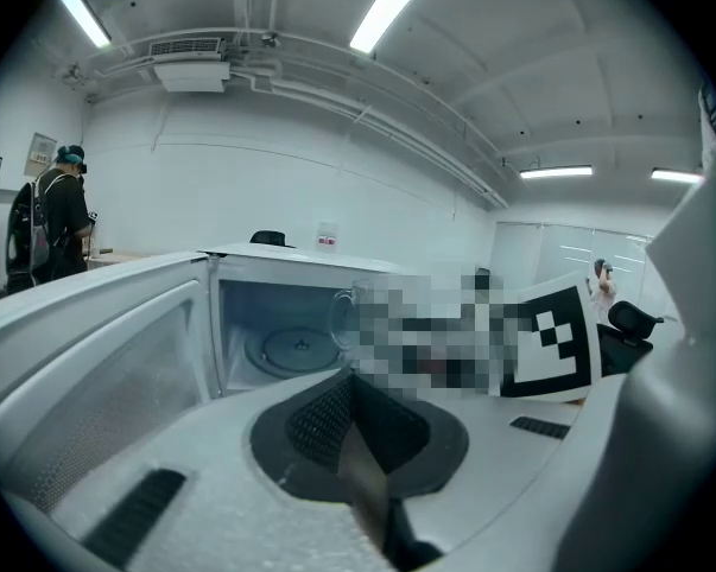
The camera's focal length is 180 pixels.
From this vantage point, how far off is the round turntable at (292,349)? (Unit: metres) 0.35 metres
How far does the spot at pixel (388,191) lie from the point of view of this shot? (Unit: metres) 2.56 metres
Give an estimate of the distance between the spot at pixel (388,191) and the round turntable at (292,349). (Unit: metres) 2.80 metres
What's the z-distance of the spot at pixel (304,347) from the camera? (Unit: metres) 0.35 metres
what depth is the spot at pixel (314,210) at
(Unit: metres) 2.20 metres
Which object, the spot at pixel (470,141) or the spot at pixel (261,215), has more distance to the camera? The spot at pixel (470,141)
